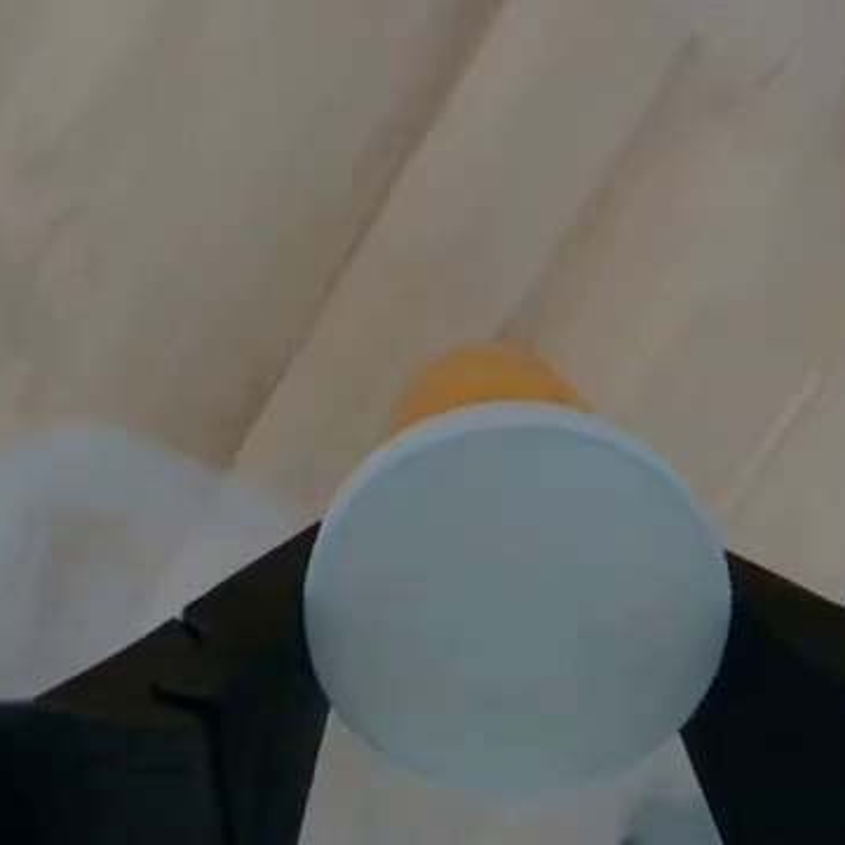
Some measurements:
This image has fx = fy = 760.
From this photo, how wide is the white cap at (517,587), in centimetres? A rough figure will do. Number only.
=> 4
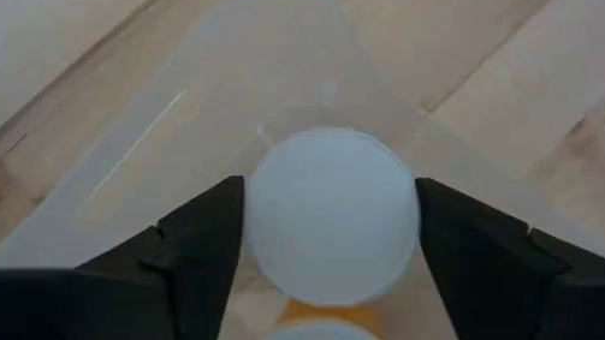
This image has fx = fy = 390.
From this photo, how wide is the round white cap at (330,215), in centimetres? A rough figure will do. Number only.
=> 4
